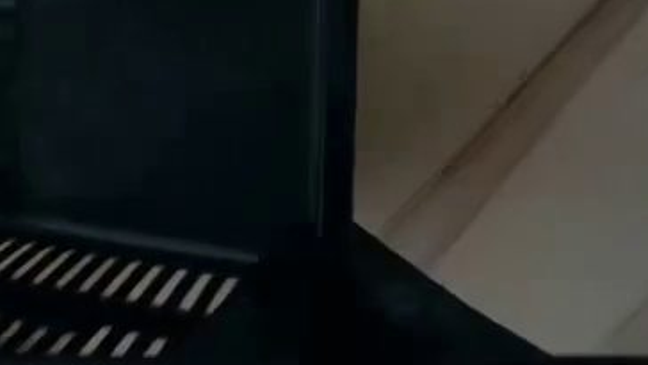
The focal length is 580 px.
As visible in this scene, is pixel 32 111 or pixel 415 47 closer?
pixel 415 47

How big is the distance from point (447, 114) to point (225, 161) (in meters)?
0.06

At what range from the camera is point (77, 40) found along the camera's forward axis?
155 mm

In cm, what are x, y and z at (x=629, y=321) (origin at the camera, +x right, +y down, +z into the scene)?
(7.2, 3.3, 14.5)

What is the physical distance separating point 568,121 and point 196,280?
0.339 ft

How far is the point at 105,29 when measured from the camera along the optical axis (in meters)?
0.15

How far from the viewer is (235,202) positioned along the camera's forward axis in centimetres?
16.1

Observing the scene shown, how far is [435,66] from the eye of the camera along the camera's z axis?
13.6 centimetres

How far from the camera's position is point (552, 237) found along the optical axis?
0.467 feet

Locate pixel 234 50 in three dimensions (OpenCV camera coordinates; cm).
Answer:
(-2.4, -3.5, 14.8)

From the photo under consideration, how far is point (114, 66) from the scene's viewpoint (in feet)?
0.51

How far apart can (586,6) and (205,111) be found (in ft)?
0.31

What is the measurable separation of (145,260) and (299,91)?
69mm

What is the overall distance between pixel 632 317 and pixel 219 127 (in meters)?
0.11

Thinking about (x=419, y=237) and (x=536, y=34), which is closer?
(x=536, y=34)

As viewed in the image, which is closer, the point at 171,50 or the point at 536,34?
the point at 536,34

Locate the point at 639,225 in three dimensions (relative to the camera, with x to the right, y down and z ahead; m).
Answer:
(0.071, 0.009, 0.137)

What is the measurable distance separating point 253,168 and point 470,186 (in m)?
0.06

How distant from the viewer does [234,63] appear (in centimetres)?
14.9

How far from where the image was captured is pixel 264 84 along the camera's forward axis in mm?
149

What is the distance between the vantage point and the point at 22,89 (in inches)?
6.44
